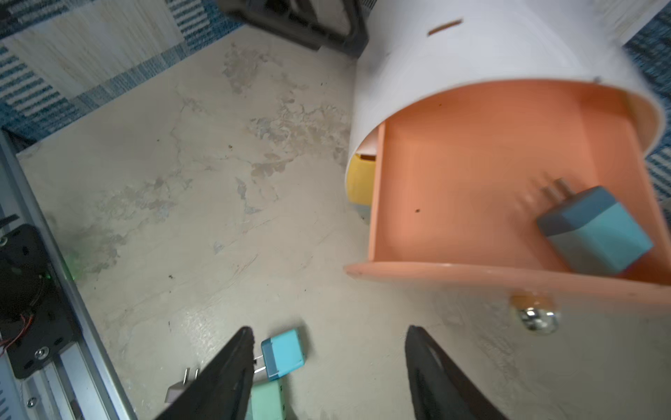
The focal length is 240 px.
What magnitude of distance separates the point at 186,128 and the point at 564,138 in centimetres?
53.2

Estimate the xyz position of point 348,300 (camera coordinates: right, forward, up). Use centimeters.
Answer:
(2.4, 32.9, -12.1)

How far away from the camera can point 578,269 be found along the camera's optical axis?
161 mm

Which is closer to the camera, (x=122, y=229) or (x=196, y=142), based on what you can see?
(x=122, y=229)

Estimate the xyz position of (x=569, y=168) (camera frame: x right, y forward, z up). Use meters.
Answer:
(0.197, 0.194, 0.031)

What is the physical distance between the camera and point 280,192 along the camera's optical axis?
15.40 inches

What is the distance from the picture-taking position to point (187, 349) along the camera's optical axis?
0.31 m

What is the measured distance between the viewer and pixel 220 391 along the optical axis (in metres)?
0.07

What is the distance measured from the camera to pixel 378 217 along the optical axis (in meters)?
0.16

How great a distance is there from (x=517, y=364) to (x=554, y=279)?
0.29 m

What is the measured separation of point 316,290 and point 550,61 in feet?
1.02

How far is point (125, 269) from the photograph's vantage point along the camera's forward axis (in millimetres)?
345

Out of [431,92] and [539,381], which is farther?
[539,381]

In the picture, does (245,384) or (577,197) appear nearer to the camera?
(245,384)

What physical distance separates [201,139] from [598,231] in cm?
51.1

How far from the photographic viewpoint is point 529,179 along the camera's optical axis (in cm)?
19.2

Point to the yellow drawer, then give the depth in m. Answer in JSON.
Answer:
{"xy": [359, 181], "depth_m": 0.234}

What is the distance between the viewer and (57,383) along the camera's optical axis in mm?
293
